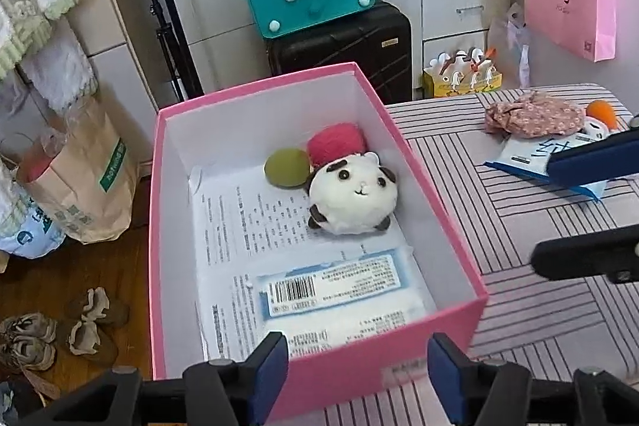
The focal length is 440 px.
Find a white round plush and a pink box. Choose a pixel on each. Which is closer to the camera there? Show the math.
White round plush: at (355, 194), depth ~ 35.8 cm
Pink box: at (227, 130), depth ~ 43.0 cm
Comparison: 35.8 < 43.0
Closer to the camera: white round plush
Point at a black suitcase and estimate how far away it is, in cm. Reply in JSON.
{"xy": [372, 39], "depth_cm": 98.5}
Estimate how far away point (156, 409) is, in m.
0.09
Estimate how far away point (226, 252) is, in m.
0.41
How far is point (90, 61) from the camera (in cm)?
104.4
